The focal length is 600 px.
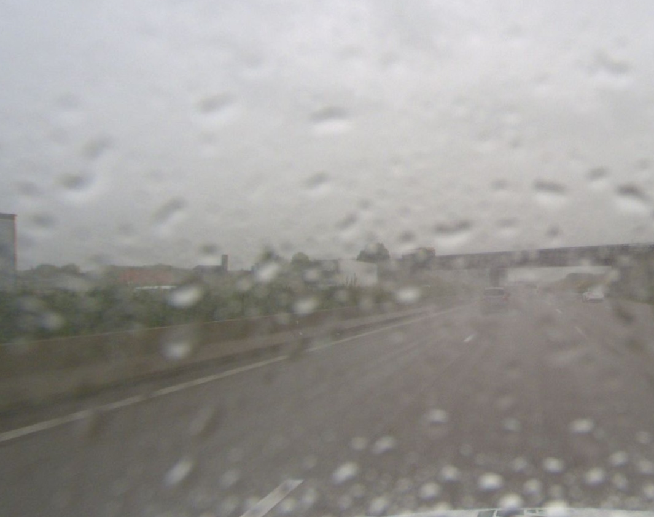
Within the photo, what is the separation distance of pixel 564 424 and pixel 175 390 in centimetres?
622

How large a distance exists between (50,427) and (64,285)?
13.0 ft

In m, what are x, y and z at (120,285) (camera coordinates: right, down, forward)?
(-3.55, 0.53, 12.93)

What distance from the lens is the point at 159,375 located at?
11873mm

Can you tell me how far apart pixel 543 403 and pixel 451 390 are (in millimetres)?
1781

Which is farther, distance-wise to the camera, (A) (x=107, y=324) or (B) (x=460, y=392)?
(A) (x=107, y=324)

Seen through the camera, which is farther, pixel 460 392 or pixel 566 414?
pixel 460 392

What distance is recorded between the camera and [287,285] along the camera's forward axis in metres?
20.6

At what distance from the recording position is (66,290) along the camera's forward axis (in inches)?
459

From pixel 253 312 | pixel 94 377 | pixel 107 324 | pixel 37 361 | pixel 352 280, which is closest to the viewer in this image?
pixel 37 361

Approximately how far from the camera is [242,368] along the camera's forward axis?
499 inches

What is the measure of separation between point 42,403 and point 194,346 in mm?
4271

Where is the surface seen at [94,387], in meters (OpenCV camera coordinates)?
(-3.26, 1.97, 10.60)

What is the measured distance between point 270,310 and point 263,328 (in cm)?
165

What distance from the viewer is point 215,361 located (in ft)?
44.8

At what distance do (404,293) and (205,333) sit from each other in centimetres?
2147

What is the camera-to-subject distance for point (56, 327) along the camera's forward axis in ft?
35.5

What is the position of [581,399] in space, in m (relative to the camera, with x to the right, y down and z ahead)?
(3.31, 1.83, 7.20)

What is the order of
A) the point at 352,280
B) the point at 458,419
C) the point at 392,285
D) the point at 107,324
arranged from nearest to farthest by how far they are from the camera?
the point at 458,419 → the point at 107,324 → the point at 352,280 → the point at 392,285

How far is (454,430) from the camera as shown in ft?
20.4

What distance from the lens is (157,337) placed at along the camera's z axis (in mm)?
12277

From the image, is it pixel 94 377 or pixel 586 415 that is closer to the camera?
pixel 586 415

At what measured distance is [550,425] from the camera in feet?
19.6
